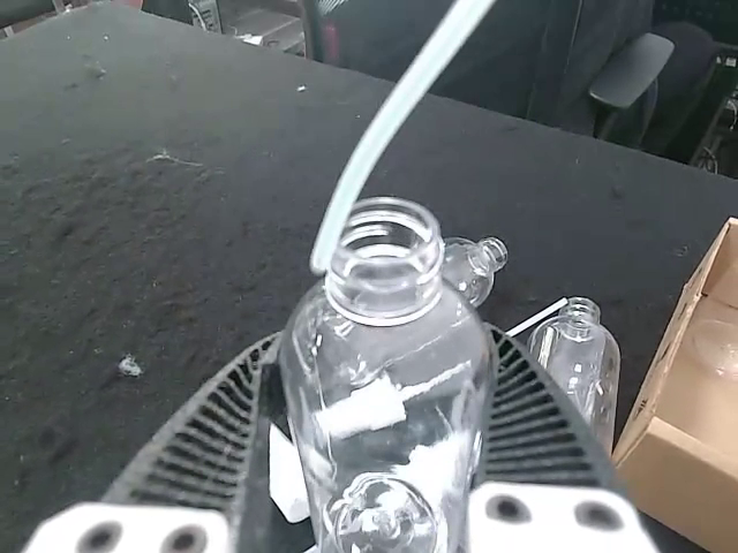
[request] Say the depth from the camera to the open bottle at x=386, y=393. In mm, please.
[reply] It's about 108 mm away.
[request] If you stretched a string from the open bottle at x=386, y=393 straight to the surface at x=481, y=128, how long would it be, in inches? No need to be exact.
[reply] roughly 15 in
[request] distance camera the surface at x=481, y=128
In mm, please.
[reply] The camera is 445 mm from the surface at x=481, y=128.
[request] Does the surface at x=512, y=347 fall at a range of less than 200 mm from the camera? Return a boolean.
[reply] True
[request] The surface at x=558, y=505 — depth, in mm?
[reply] Around 77 mm.
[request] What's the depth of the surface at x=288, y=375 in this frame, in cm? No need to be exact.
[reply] Looks like 12 cm.
